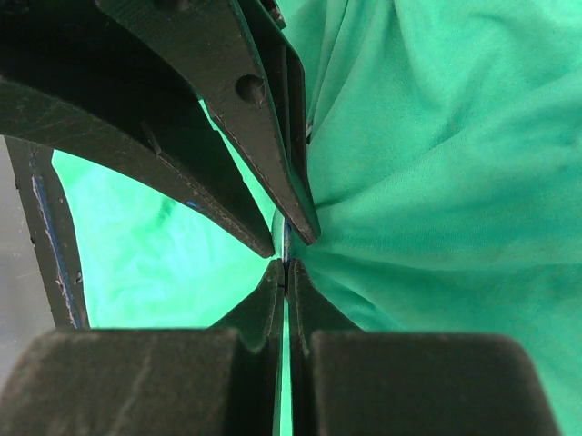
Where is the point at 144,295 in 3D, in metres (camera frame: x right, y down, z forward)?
(-0.128, 0.064, 0.309)

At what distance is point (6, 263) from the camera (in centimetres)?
51.4

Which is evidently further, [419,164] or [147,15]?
[419,164]

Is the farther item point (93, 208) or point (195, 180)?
point (93, 208)

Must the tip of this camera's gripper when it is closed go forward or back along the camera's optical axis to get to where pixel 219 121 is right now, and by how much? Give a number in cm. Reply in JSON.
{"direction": "back", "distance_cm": 4.3}

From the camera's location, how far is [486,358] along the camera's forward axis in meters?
0.03

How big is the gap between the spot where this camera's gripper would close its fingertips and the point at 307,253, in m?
0.03

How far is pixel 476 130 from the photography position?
13.5 cm

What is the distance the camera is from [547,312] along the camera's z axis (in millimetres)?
143

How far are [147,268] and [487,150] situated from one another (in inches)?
10.70

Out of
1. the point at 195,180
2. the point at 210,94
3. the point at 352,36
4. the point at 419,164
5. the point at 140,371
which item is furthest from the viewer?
the point at 352,36

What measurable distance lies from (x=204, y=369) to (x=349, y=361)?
0.01m

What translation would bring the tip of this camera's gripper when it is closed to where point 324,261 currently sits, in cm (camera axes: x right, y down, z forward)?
(1.8, 0.1, 3.1)

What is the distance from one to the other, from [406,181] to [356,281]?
0.180 ft

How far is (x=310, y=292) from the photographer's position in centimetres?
10.6

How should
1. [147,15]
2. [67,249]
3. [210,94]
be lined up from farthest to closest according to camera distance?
[67,249], [210,94], [147,15]

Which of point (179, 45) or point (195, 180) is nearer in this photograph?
point (179, 45)

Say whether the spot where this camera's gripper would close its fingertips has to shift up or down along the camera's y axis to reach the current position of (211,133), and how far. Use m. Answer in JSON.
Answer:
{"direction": "up", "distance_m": 0.054}

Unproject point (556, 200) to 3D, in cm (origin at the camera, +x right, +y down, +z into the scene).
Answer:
(9.8, -0.8, 13.0)

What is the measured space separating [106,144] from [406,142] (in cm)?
11.8

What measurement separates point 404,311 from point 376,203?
0.173 feet

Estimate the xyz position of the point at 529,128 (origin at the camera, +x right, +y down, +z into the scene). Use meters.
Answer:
(0.087, -0.034, 0.129)

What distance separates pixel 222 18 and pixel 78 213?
13.67 inches

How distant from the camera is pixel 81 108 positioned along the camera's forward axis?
0.09 m

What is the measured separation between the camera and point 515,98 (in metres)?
0.13

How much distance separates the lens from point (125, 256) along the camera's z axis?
1.045 feet

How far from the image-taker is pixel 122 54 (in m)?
0.10
